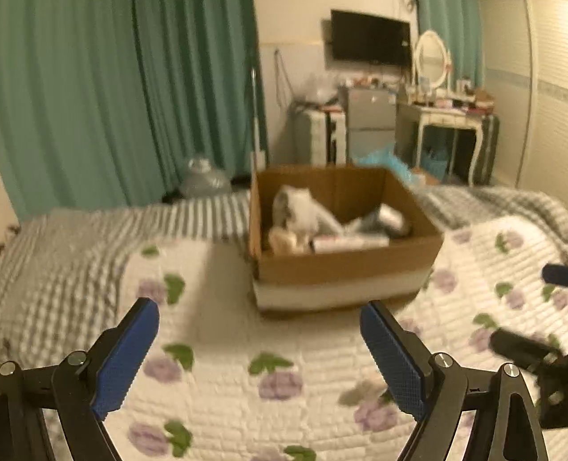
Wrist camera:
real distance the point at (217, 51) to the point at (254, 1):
0.51 meters
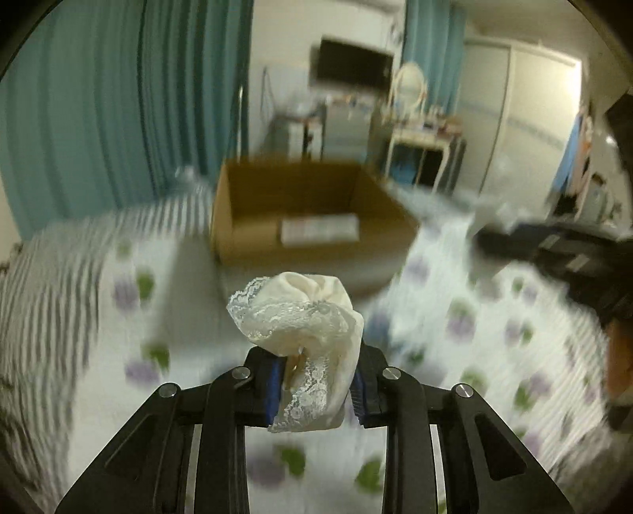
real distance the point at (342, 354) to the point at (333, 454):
0.18 meters
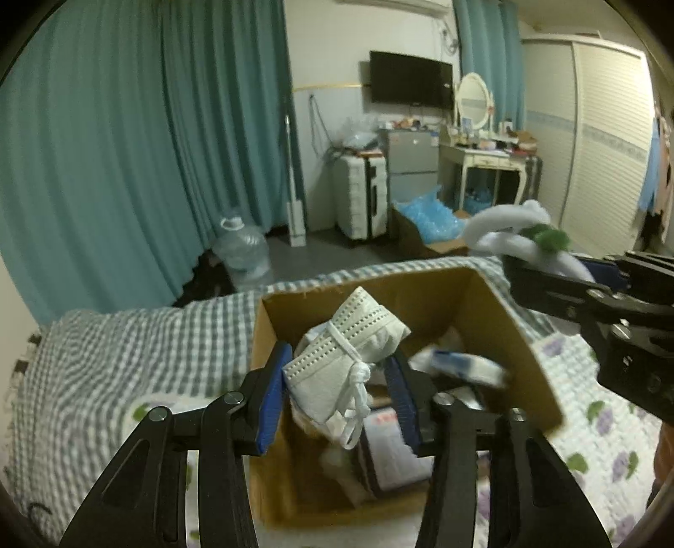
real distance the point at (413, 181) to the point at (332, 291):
1.65 meters
